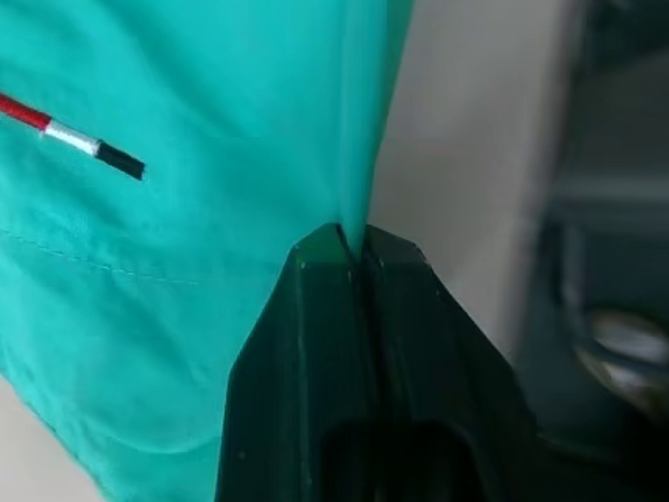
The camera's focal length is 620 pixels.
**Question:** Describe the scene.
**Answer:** A dark gripper is pinching the edge of a turquoise piece of cloth that has a small red, white and black stripe on it. A pale surface lies behind it, and blurry dark objects are on the right.

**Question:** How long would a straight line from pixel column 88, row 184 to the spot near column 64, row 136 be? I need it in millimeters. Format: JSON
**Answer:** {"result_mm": 11}

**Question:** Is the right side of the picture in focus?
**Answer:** No, the right side is quite blurry.

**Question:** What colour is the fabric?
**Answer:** The fabric is a bright turquoise green.

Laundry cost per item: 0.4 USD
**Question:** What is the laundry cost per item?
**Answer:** The laundry cost is 0.4 USD per item.

